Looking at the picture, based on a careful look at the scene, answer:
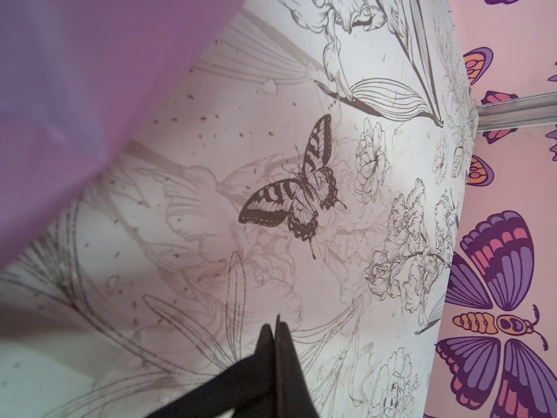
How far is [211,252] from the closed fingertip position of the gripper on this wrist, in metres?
0.043

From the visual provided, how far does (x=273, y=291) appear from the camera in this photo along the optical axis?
13.7 centimetres

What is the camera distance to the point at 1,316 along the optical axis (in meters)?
0.068

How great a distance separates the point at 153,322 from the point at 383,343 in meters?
0.228

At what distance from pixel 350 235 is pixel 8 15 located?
193 mm

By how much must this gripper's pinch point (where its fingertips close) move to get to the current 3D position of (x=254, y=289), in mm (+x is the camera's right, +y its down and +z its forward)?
(-10, -8, 33)

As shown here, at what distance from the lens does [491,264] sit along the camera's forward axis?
15.71 inches

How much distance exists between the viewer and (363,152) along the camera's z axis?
189mm

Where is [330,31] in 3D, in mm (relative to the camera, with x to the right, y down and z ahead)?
(34, -108, 151)

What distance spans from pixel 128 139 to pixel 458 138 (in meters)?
0.429

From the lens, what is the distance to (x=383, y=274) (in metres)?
0.229

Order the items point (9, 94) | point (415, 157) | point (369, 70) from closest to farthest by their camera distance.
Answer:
1. point (9, 94)
2. point (369, 70)
3. point (415, 157)

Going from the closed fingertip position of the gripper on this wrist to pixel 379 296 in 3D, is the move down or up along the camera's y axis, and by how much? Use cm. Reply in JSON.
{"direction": "down", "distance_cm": 2.9}

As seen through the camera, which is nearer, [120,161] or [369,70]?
[120,161]

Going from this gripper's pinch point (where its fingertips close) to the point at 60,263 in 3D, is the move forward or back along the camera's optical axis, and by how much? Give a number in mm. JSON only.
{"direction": "back", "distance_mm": 20}

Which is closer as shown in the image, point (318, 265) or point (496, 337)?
point (318, 265)

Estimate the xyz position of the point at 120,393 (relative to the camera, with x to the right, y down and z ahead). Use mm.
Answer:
(-61, 66, 90)

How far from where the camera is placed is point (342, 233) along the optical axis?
0.178 meters

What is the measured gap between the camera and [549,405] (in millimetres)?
316

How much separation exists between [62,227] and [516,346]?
0.528m

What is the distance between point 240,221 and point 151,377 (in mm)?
71

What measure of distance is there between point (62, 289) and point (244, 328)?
0.080 metres

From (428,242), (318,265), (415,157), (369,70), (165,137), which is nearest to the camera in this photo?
(165,137)

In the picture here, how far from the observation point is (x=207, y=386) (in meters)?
0.074

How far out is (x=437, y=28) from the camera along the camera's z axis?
27.2cm

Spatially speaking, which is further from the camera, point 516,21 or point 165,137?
point 516,21

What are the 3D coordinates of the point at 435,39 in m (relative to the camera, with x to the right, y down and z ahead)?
(0.181, -0.182, 0.270)
